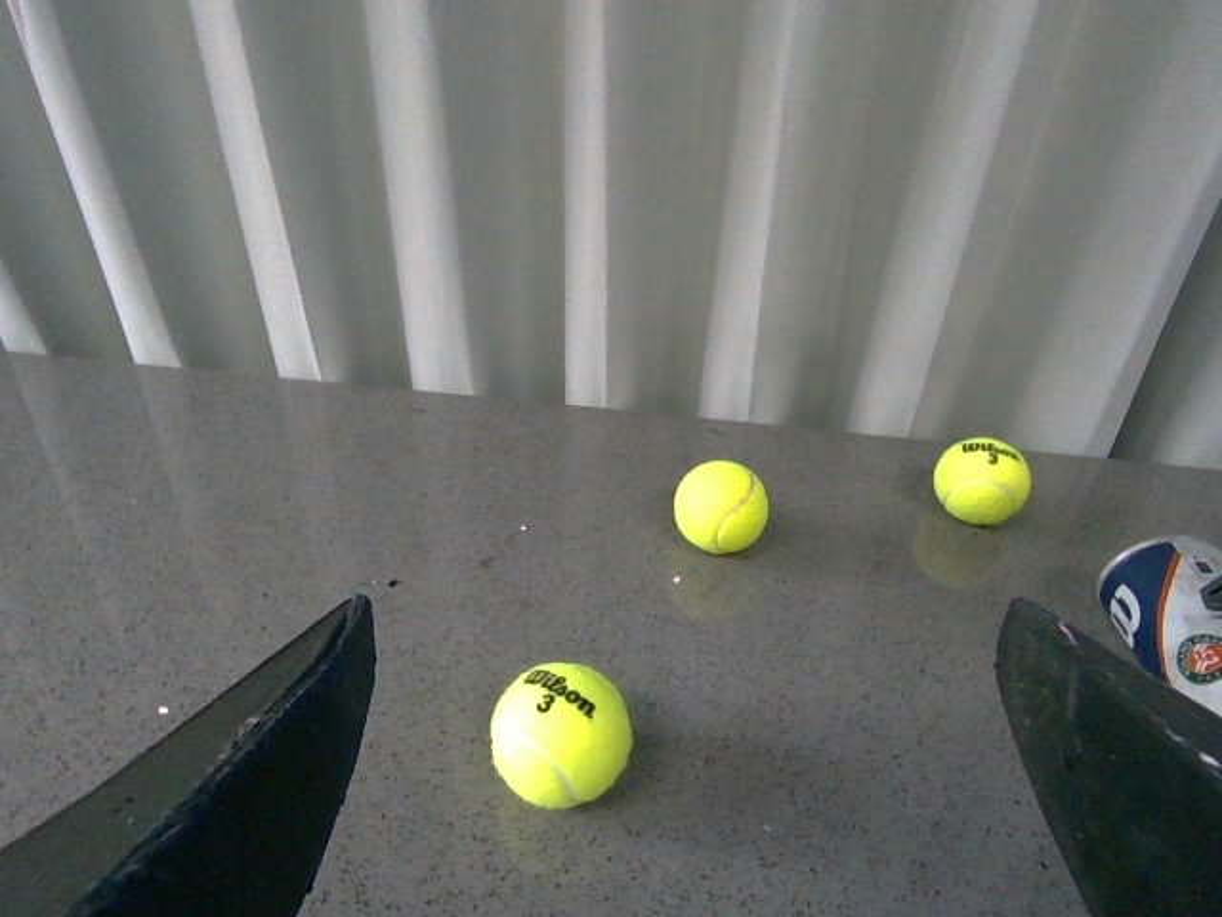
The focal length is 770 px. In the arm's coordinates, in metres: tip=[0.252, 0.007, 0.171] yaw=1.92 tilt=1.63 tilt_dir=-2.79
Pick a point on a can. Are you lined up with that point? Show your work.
Can: pixel (1175, 616)
Where the gripper would land if it went straight down: below the picture
Error right in the picture ~ 0.302 m
Error up in the picture ~ 0.249 m
Picture right, in the arm's axes = (cos(yaw), sin(yaw)) = (cos(1.92), sin(1.92)) = (-0.342, 0.940)
Picture up, in the arm's axes = (-sin(yaw), cos(yaw)) = (-0.940, -0.342)
Move = error right * picture right + error up * picture up = 0.302 * (-0.342, 0.940) + 0.249 * (-0.940, -0.342) = (-0.337, 0.199) m
Target = tip + move = (0.252, 0.007) + (-0.337, 0.199) = (-0.085, 0.206) m
Distance to move = sqrt((-0.337)**2 + 0.199**2) = 0.391 m
Lined up (within 0.02 m)? 0.391 >= 0.02, so no
